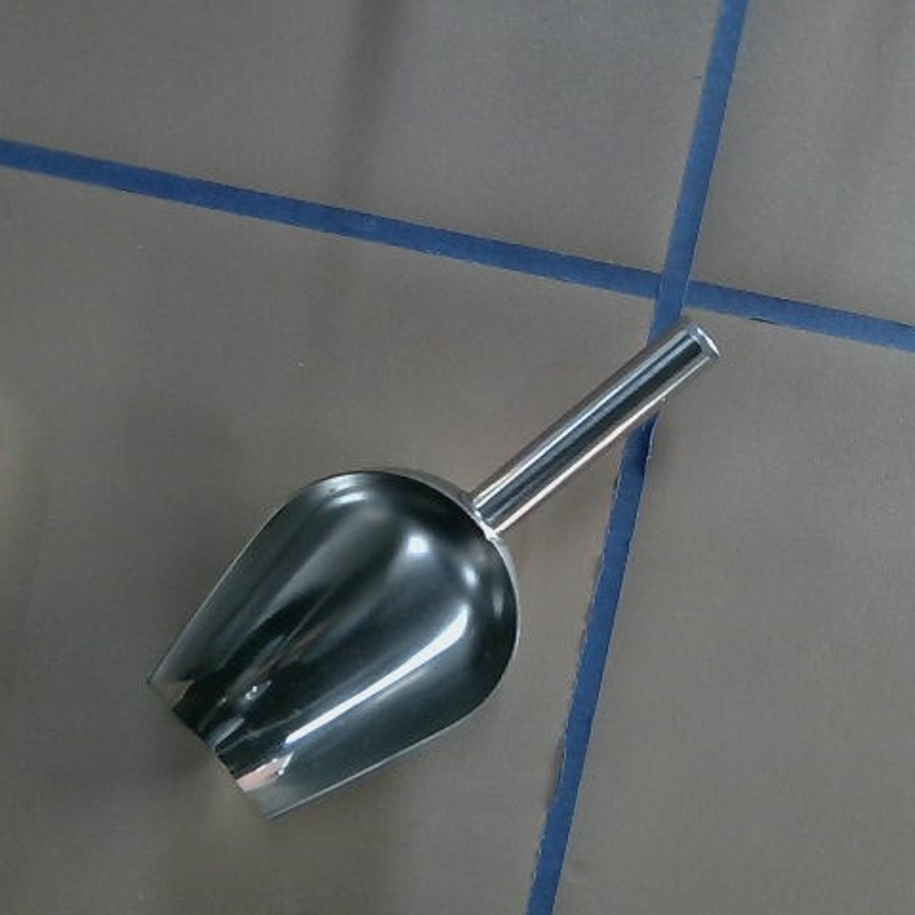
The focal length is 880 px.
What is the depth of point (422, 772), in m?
0.344
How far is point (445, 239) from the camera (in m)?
0.336
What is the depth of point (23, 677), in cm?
34.3
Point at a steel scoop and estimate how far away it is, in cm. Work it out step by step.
Pixel: (357, 630)
Edges: (213, 751), (698, 328)
Size in pixels = √((698 - 213)² + (751 - 328)²) = 644 px
Actual size ≈ 23.6 cm
Depth = focal length × actual size / size in pixels = 880 × 23.6 / 644 = 32.2 cm
